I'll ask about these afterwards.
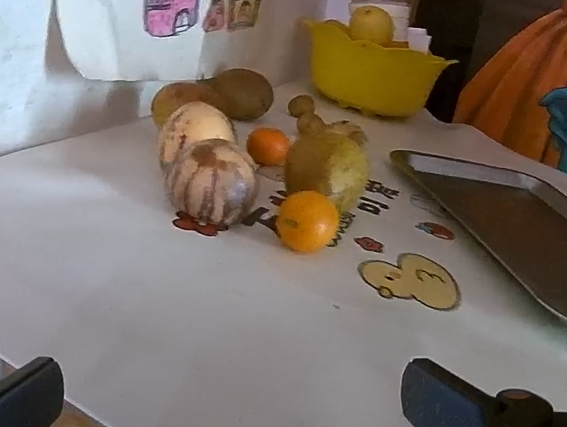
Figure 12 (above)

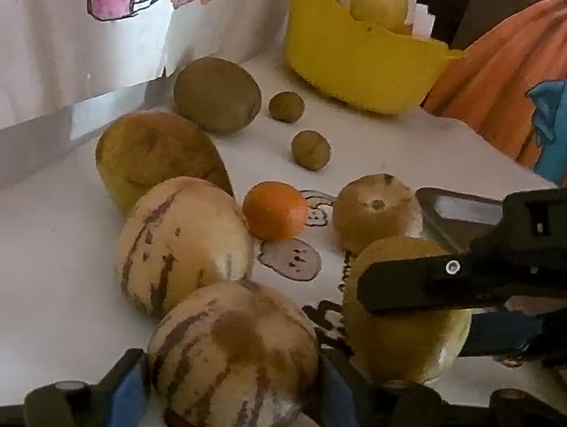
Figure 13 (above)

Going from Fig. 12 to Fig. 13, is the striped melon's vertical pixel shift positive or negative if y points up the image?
Negative
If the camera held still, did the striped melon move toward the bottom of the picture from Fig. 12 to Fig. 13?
Yes
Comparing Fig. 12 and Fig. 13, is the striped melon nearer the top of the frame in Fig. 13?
No
